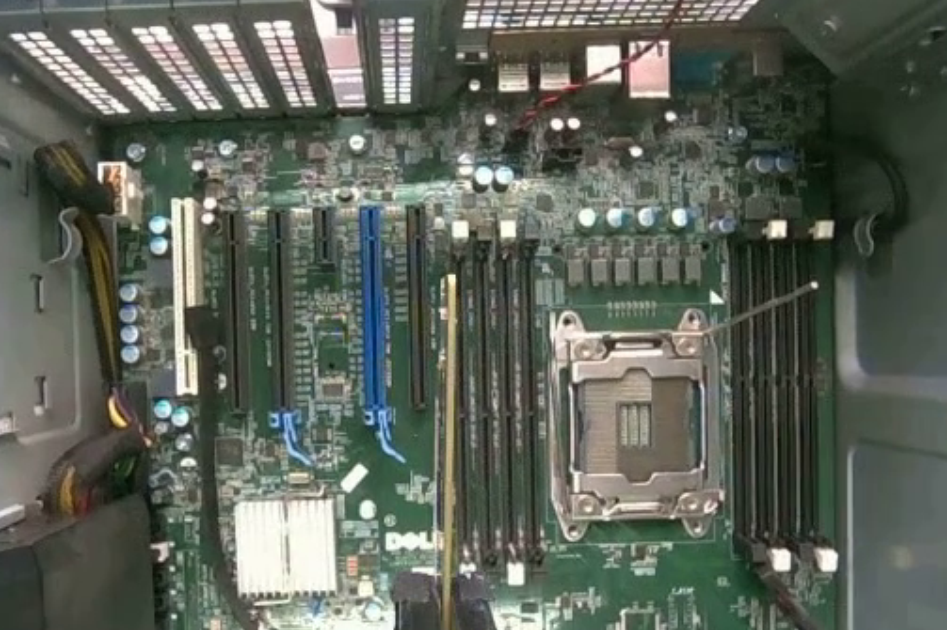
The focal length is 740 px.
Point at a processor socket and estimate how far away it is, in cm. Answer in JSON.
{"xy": [635, 450], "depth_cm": 33.1}
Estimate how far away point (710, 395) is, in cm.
33.1
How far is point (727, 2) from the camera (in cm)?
27.5
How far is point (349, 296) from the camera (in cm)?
33.5
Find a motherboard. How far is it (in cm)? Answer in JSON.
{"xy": [631, 245], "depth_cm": 33.2}
